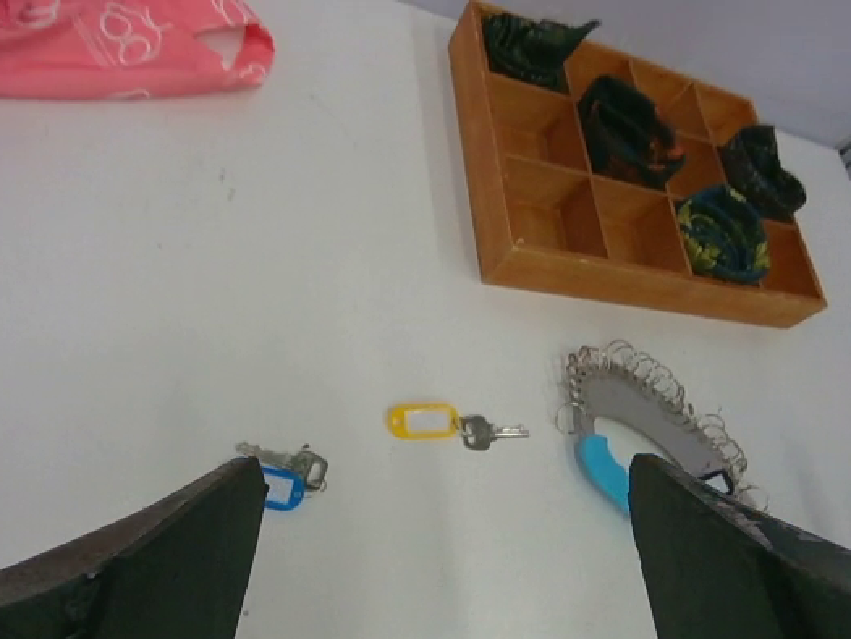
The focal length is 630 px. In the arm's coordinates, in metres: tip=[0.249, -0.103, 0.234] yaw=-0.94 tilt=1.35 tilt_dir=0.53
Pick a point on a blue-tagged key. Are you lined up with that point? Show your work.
Blue-tagged key: pixel (287, 489)
Going straight down, the gripper lands at: (272, 594)
Offset right in the picture ≈ 0.001 m
Offset up in the picture ≈ 0.056 m
Picture right, in the arm's axes = (cos(yaw), sin(yaw)) = (cos(-0.94), sin(-0.94)) = (0.590, -0.808)
Picture up, in the arm's axes = (-sin(yaw), cos(yaw)) = (0.808, 0.590)
Move = offset right × picture right + offset up × picture up = 0.001 × (0.590, -0.808) + 0.056 × (0.808, 0.590) = (0.046, 0.032) m
Target = tip + move = (0.249, -0.103) + (0.046, 0.032) = (0.295, -0.071) m
Distance to move = √(0.046² + 0.032²) = 0.056 m
Lined up (within 0.02 m)? 0.056 ≥ 0.02, so no
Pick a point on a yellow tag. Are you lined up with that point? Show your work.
Yellow tag: pixel (413, 421)
Going straight down, the gripper lands at: (272, 594)
Offset right in the picture ≈ 0.077 m
Offset up in the picture ≈ 0.111 m
Picture right, in the arm's axes = (cos(yaw), sin(yaw)) = (cos(-0.94), sin(-0.94)) = (0.590, -0.808)
Picture up, in the arm's axes = (-sin(yaw), cos(yaw)) = (0.808, 0.590)
Move = offset right × picture right + offset up × picture up = 0.077 × (0.590, -0.808) + 0.111 × (0.808, 0.590) = (0.135, 0.003) m
Target = tip + move = (0.249, -0.103) + (0.135, 0.003) = (0.384, -0.100) m
Distance to move = √(0.135² + 0.003²) = 0.135 m
Lined up (within 0.02 m)? 0.135 ≥ 0.02, so no
